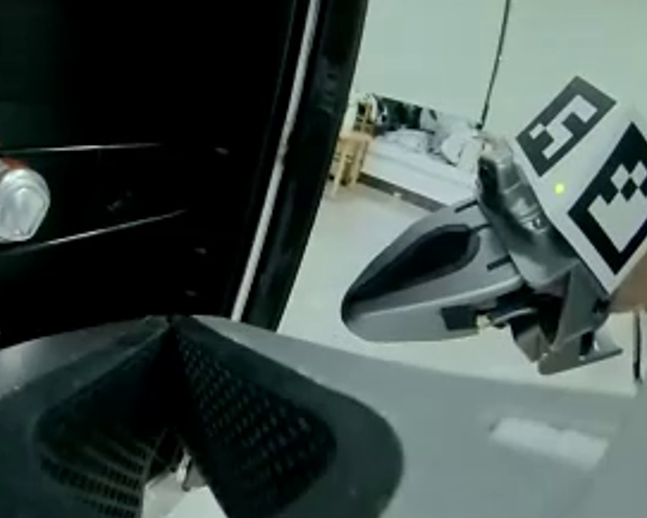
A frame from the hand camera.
Need depth of pixel [452, 96] from the camera. Answer: 2.91 meters
how far apart pixel [452, 96] and pixel [330, 118] Answer: 2.96 meters
Report the depth value at pixel [459, 87]. Answer: 2.86 meters
Can you tell me which is farther away, pixel [330, 118] or pixel [411, 204]? Answer: pixel [411, 204]
camera to pixel [390, 29] distance pls Answer: 2.89 meters
